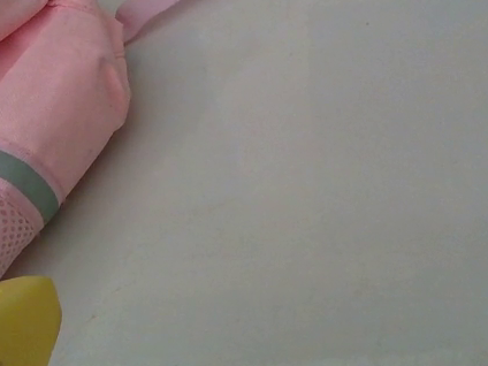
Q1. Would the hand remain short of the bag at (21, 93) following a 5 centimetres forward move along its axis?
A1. yep

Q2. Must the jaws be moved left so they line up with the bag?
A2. yep

